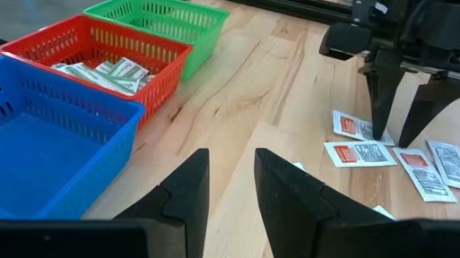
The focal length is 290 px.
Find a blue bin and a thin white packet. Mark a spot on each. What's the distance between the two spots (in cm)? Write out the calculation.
Blue bin: pixel (27, 135), depth ≈ 25.9 cm
Thin white packet: pixel (435, 192), depth ≈ 25.3 cm
Difference across the image ≈ 36.6 cm
Depth difference = 25.9 − 25.3 = 0.6 cm
Straight-line distance = √(difference across the image² + depth difference²) = √(36.6² + 0.6²) = 36.6 cm
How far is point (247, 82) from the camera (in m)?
0.36
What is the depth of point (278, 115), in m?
0.32
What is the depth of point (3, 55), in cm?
25.8
